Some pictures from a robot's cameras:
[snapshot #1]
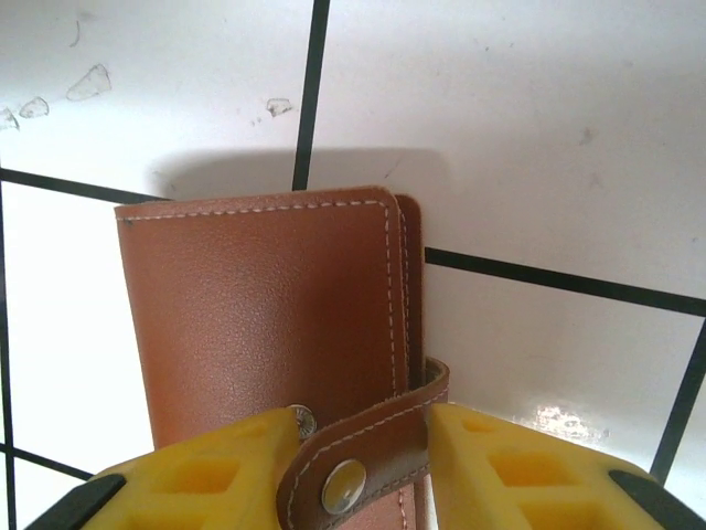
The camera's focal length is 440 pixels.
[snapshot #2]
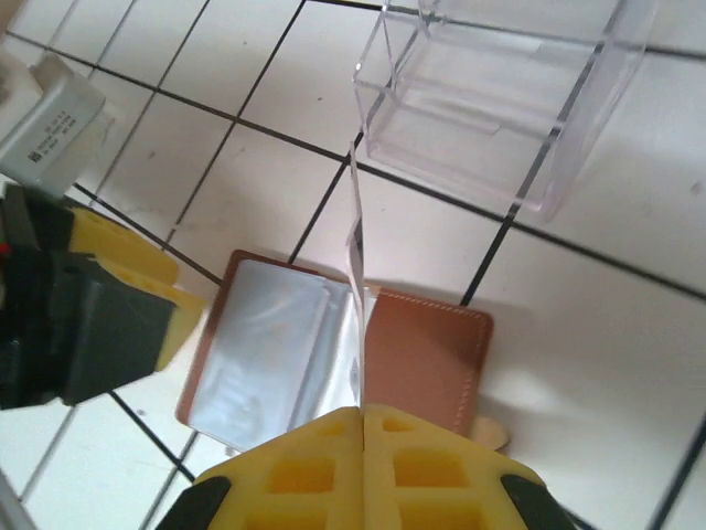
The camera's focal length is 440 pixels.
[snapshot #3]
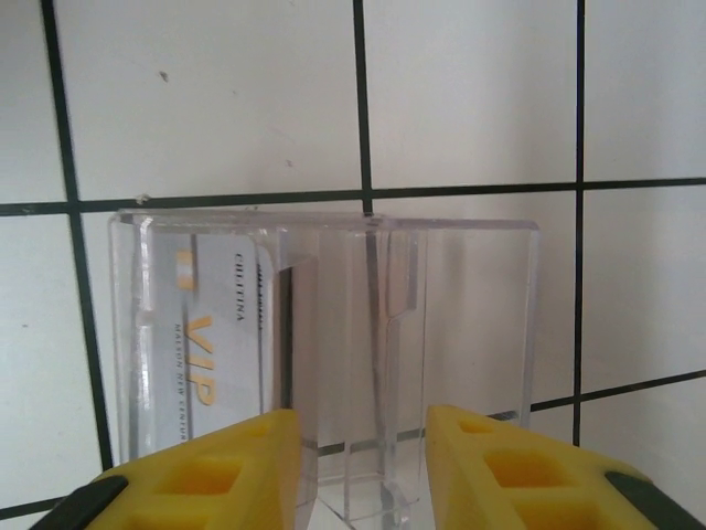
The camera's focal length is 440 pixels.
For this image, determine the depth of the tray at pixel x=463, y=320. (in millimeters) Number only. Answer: 185
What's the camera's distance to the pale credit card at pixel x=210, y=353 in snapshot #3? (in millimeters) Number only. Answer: 123
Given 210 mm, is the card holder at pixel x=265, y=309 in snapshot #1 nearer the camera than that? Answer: yes
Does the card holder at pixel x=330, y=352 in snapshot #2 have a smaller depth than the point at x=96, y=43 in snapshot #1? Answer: no
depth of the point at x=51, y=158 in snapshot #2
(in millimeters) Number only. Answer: 150
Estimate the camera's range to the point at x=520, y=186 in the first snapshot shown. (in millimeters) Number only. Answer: 99
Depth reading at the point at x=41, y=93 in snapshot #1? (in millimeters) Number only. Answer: 125
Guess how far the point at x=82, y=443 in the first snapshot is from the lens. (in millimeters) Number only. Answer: 149
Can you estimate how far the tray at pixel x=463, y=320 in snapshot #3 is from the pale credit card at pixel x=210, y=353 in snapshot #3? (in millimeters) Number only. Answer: 107
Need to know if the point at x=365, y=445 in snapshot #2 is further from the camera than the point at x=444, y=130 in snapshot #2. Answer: no
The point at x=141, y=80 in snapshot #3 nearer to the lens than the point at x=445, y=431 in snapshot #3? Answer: no
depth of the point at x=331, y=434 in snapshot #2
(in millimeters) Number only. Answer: 78
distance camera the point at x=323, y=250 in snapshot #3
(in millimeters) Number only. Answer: 160
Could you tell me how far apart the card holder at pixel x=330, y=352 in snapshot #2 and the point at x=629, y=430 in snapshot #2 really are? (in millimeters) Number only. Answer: 131
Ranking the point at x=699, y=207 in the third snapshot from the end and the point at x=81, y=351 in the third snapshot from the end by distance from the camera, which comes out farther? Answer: point at x=81, y=351 in the third snapshot from the end
